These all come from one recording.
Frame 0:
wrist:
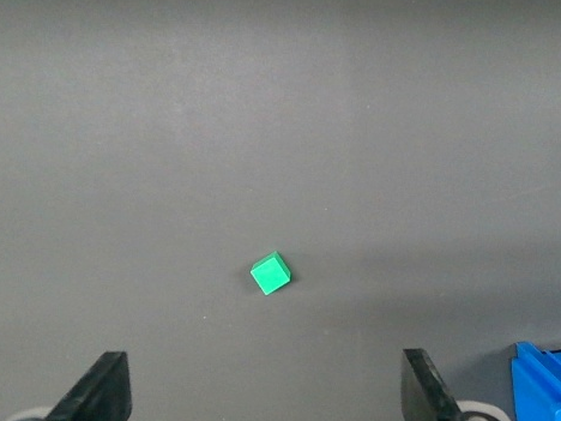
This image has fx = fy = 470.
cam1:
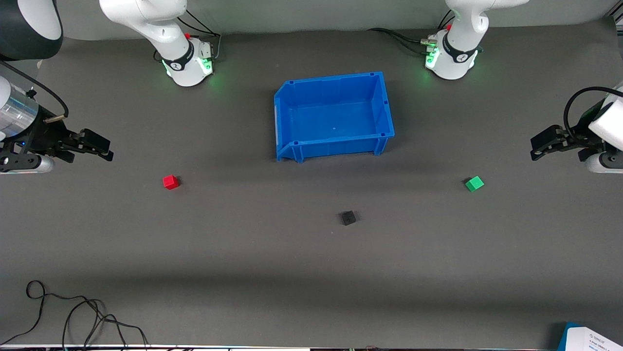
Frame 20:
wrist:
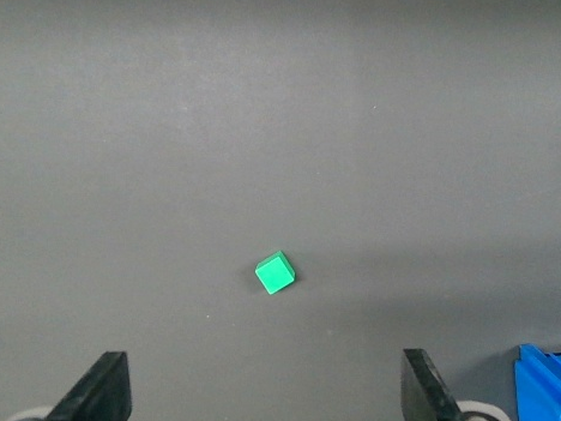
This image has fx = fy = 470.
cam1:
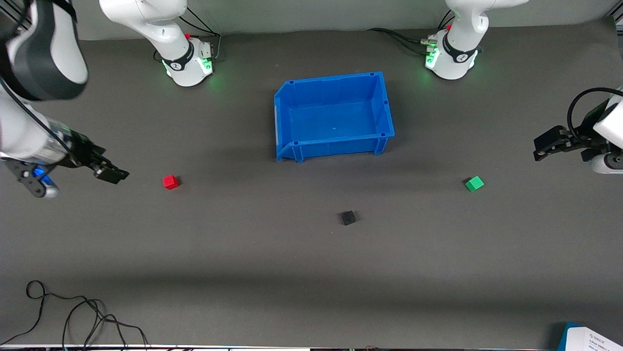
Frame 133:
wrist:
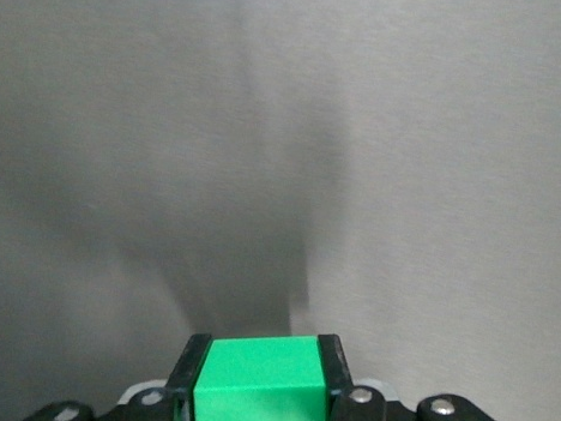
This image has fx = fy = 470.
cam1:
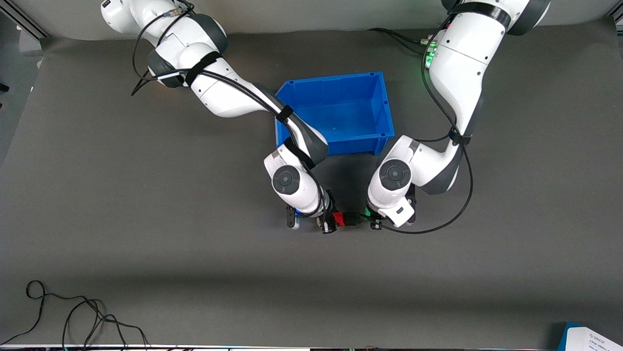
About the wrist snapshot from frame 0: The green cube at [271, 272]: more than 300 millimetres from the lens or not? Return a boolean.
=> true
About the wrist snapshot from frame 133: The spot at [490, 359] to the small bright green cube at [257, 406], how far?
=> about 115 millimetres
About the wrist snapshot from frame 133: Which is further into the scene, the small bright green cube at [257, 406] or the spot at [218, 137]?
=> the spot at [218, 137]
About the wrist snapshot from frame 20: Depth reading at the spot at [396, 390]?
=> about 614 millimetres
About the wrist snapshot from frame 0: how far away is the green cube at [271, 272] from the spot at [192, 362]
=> about 174 millimetres
